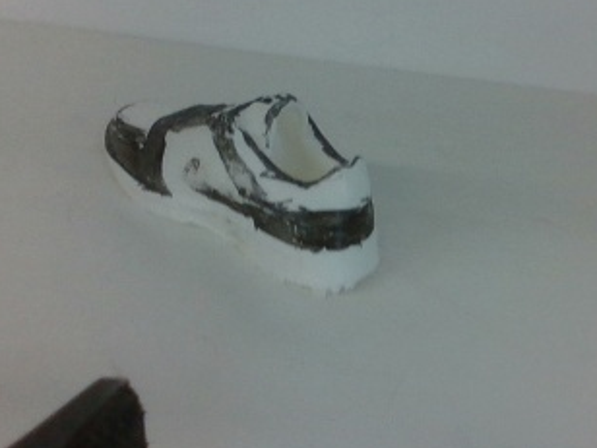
the camera and the point at <353, 414> less than 73 cm apart? Format: JSON
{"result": true}
If I drew a straight line from the point at <353, 414> to the shoe at <247, 187>, how long would it be, in cm? Format: JSON
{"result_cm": 11.3}
How far away from the viewer does the shoe at <247, 187> sit, in cm? Format: JSON
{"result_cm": 38.7}
Now find how far the point at <70, 357> is from the point at <510, 134>. In cm, please. Format: JSON
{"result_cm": 32.6}
Give the depth of the point at <70, 357> relative to the camera. In cm, please. Format: JSON
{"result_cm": 35.3}
